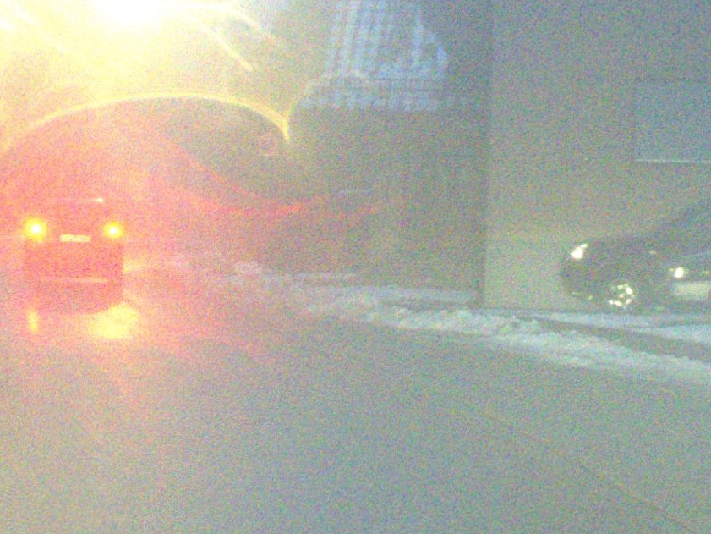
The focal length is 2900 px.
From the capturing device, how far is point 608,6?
4148cm

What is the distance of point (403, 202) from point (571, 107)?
9.17m

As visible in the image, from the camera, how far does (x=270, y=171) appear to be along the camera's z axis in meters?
54.1

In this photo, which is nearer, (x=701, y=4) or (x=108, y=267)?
(x=701, y=4)

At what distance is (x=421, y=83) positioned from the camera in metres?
48.7

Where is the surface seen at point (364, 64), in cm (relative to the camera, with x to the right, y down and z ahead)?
(16, -341, 4919)

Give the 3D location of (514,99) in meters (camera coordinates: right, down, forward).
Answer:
(2.30, -2.41, 41.83)

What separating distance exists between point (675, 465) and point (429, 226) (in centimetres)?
3237

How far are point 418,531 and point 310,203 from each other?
132 ft

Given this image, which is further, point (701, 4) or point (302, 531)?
point (701, 4)

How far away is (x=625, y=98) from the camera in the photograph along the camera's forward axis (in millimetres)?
41440

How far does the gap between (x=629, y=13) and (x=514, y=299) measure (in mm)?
4396

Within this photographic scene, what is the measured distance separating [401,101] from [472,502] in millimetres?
33387

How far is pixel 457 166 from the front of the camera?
50.4 meters

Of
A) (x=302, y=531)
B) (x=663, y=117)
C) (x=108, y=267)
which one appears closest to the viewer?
(x=302, y=531)

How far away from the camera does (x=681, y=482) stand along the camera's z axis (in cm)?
1684

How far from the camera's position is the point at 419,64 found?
49148 millimetres

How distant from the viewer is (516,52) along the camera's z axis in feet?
136

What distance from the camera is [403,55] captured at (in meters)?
49.5

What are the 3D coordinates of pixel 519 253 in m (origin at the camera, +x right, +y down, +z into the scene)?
(2.35, -0.19, 41.47)

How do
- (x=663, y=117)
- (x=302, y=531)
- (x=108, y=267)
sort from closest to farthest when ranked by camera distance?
(x=302, y=531) → (x=663, y=117) → (x=108, y=267)

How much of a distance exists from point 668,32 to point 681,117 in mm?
1216
